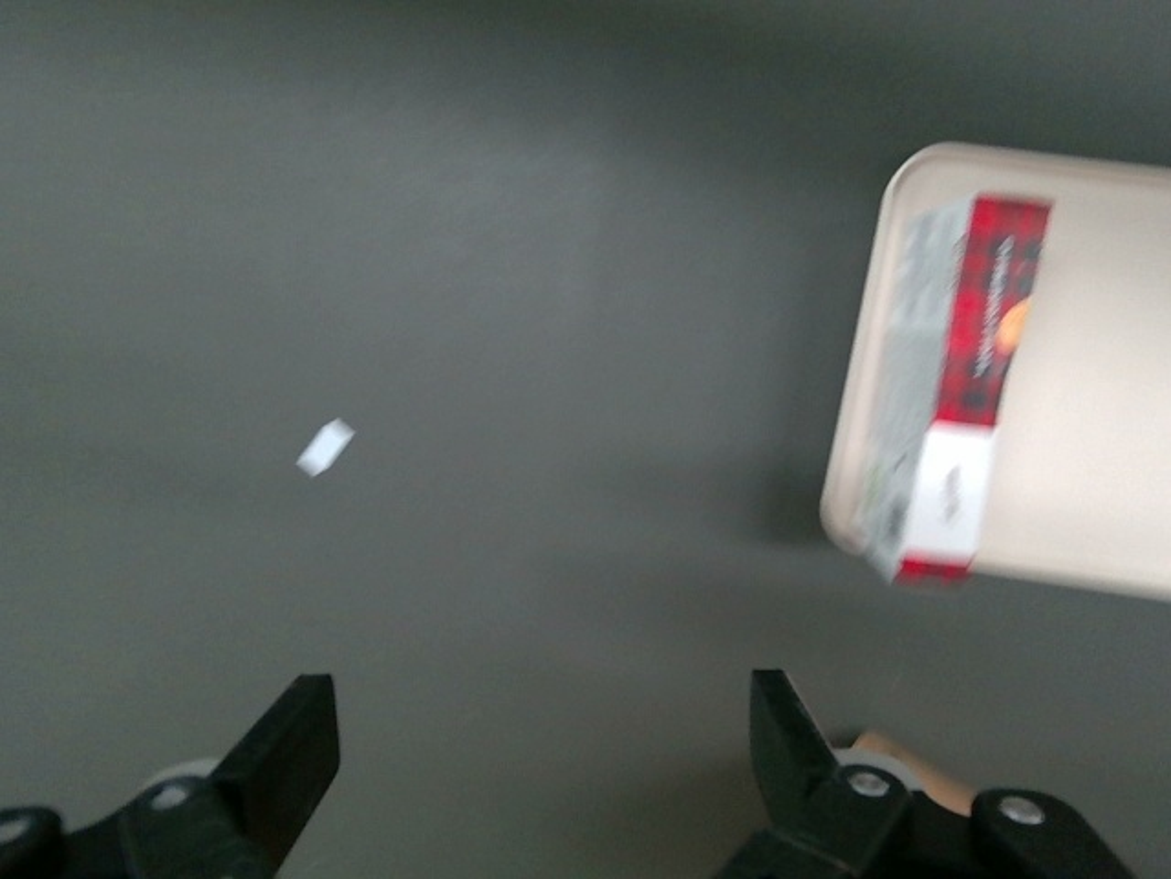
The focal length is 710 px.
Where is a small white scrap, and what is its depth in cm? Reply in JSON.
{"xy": [326, 444], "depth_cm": 51.4}
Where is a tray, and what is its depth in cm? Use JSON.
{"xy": [1098, 367], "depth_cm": 46.6}
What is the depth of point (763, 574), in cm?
50.9
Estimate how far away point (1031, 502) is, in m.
0.484
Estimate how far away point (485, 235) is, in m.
0.479
